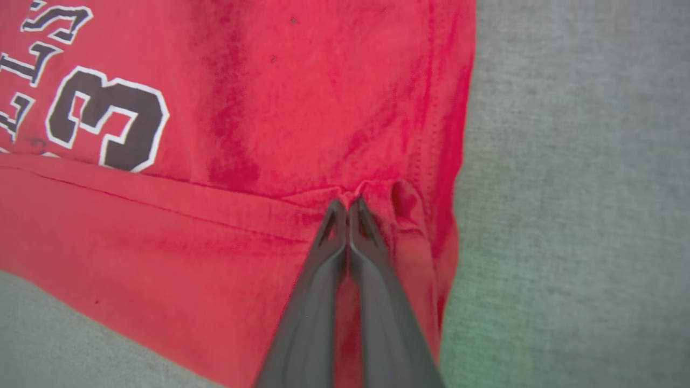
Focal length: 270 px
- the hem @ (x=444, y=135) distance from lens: 0.095 m
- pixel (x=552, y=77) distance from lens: 0.093 m
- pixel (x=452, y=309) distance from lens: 0.094 m
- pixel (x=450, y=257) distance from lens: 0.093 m
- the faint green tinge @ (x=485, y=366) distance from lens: 0.091 m
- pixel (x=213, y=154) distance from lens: 0.109 m
